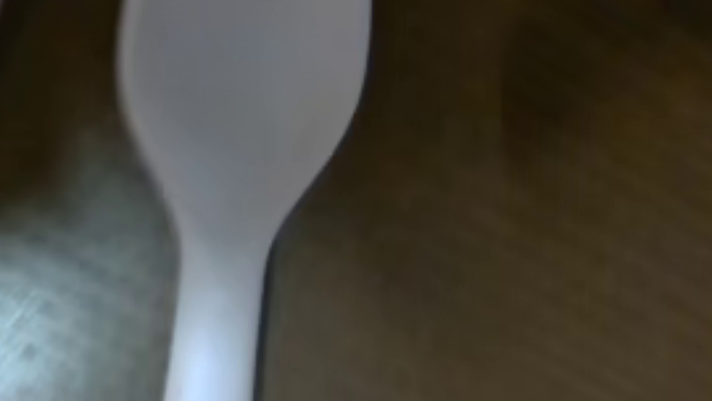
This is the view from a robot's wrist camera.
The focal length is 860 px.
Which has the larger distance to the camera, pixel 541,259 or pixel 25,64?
The farther one is pixel 541,259.
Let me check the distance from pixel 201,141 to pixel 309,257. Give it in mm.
About 27mm, straight-line.
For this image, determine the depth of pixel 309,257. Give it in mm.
The depth is 135mm.
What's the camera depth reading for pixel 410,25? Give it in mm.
It's roughly 127mm from the lens.
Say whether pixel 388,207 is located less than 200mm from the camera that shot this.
yes
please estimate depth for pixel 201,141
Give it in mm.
Looks like 120mm.
